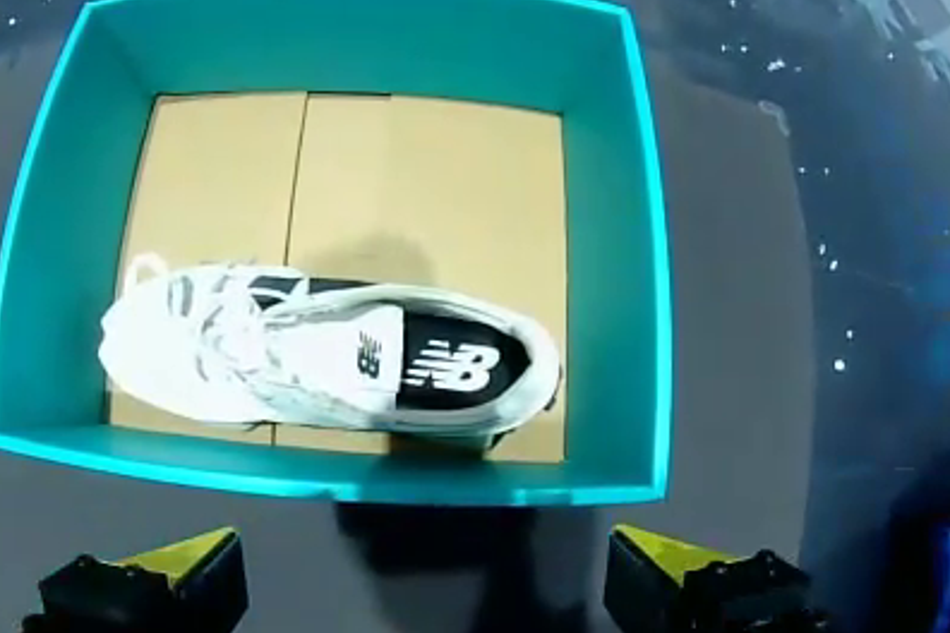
Am I right that the shoe at (236, 344) is wider than 2 inches?
yep
Find the distance between the shoebox at (344, 125) and the shoe at (236, 344). Use inches. No need to be exact.
8 inches
Given the shoe at (236, 344) and the shoebox at (344, 125), return the one closer to the camera.
the shoe
